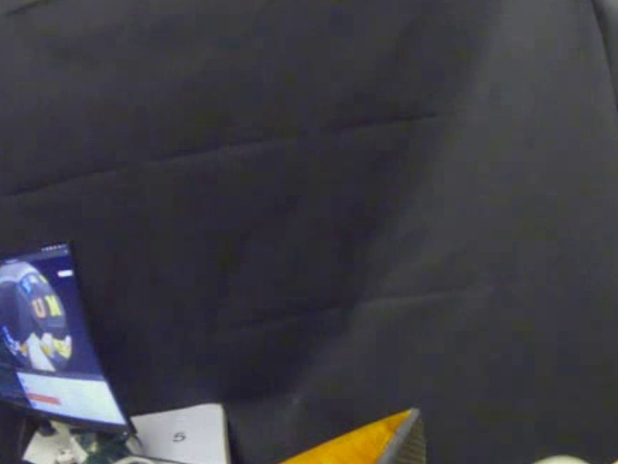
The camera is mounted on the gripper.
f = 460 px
Input: Guess how far the spot at pixel (x=593, y=159) is from the lens.
A: 77 cm
B: 142 cm
Output: A
Input: Distance of the spot at pixel (x=562, y=136) from camera < 30 cm?
A: No
B: Yes
Output: A
Input: Please tell me the depth of the spot at pixel (x=533, y=311) as seen from the camera.
A: 79 cm
B: 54 cm
Output: A
